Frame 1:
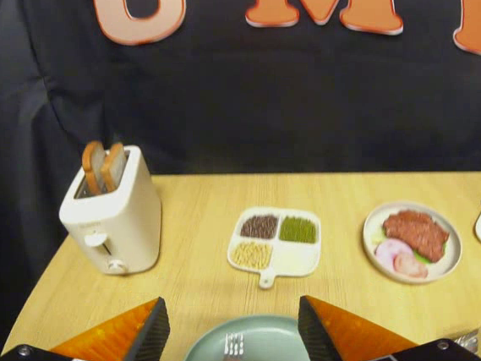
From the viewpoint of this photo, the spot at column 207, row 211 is 60.7 cm away.
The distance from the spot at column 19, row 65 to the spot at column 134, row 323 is 81.5 cm.
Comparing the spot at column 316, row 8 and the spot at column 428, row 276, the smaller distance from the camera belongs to the spot at column 428, row 276.
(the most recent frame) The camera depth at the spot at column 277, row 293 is 40.7 cm.
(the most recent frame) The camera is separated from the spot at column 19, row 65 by 51.0 cm.
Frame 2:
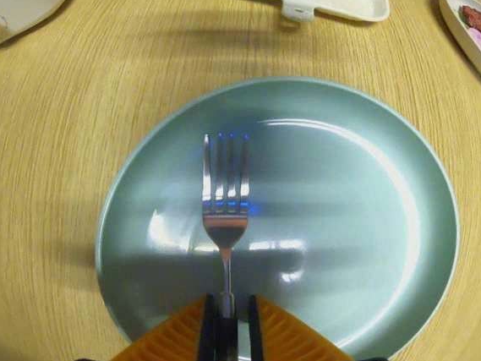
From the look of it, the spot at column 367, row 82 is 17.9 cm from the camera.
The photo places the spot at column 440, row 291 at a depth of 13.2 cm.
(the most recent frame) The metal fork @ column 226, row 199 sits 14.7 cm from the camera.
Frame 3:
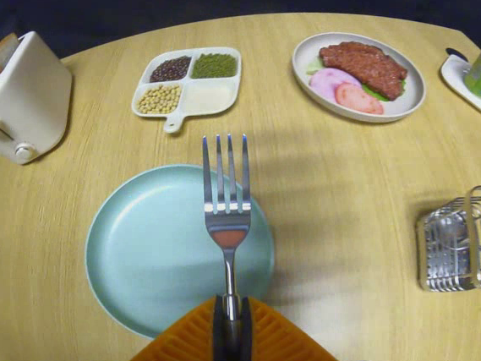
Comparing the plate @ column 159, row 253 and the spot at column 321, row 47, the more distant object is the spot at column 321, row 47.
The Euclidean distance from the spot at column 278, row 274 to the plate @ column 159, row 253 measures 13.2 cm.
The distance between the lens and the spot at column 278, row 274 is 27.2 cm.
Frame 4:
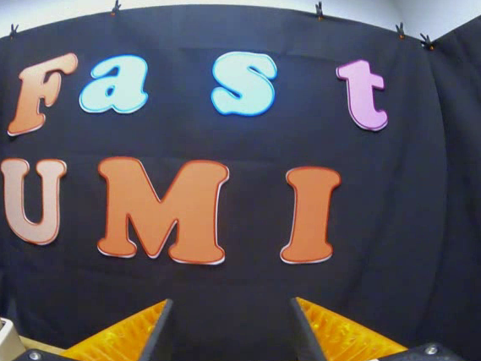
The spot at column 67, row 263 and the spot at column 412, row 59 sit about 145.7 cm from each other.
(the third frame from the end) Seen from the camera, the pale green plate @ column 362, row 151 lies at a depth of 16.0 cm.
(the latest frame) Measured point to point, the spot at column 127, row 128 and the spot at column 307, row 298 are 76.5 cm apart.
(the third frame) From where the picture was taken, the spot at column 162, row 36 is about 51.6 cm away.
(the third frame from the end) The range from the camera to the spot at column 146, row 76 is 16.8 cm.
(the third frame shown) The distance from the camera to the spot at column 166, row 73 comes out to 41.9 cm.
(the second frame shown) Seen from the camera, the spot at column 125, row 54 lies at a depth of 16.9 cm.
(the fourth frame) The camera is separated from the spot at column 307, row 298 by 73.7 cm.
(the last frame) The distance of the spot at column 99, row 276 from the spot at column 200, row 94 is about 66.7 cm.
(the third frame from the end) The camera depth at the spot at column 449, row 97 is 18.3 cm.
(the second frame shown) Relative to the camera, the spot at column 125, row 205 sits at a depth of 13.6 cm.
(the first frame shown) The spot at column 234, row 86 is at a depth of 63.4 cm.
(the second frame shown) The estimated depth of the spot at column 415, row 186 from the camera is 15.3 cm.
